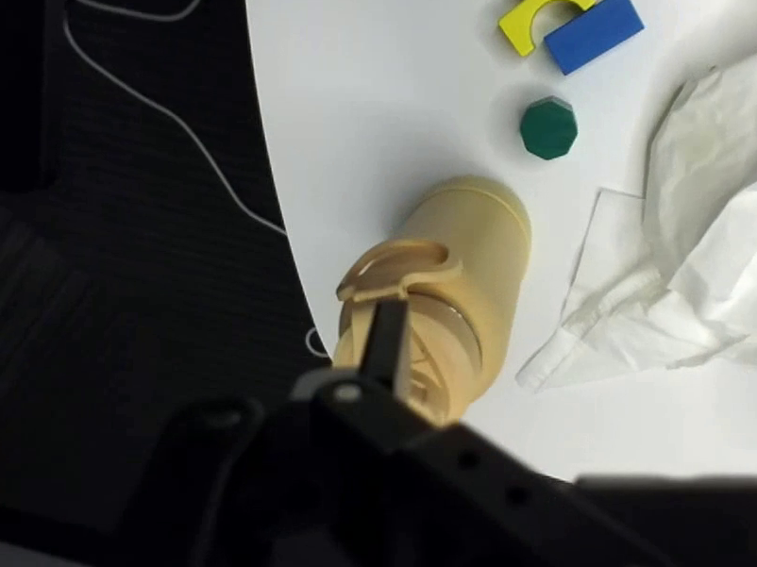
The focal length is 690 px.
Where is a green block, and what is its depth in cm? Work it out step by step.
Location: (548, 118)
Endpoints: (539, 100), (558, 157)
Size in the image = sqrt((558 - 539)^2 + (157 - 100)^2) = 60 px
Real size: about 4.2 cm
Depth = focal length * real size / size in the image = 690 * 4.2 / 60 = 48.3 cm
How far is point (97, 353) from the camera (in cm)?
168.0
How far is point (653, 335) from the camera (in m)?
0.547
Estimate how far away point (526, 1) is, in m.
0.472
